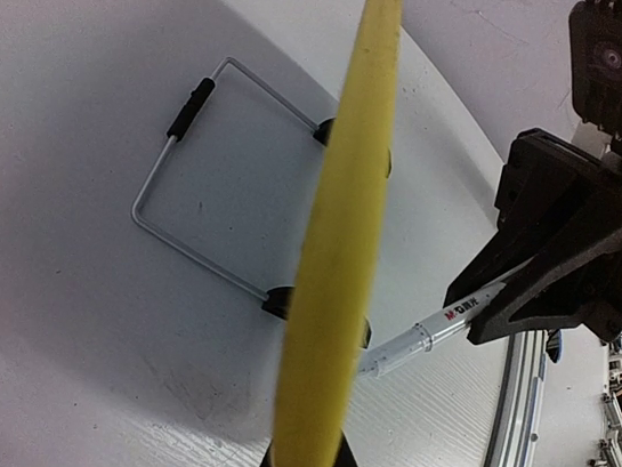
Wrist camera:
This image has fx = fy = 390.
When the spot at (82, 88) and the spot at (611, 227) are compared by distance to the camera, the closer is the spot at (611, 227).
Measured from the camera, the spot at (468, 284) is 13.7 centimeters away.
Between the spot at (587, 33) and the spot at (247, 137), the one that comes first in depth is the spot at (587, 33).
